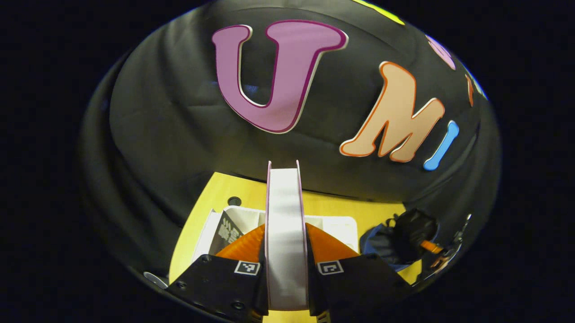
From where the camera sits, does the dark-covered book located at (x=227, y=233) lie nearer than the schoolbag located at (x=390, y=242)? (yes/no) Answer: yes
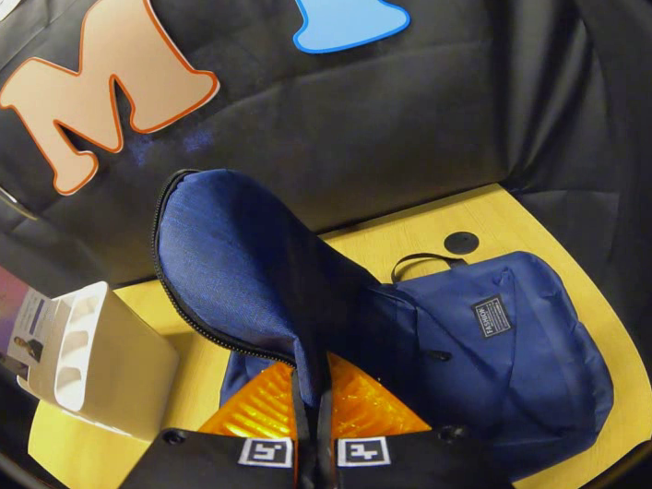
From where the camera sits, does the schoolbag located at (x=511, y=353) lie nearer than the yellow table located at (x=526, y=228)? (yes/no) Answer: yes
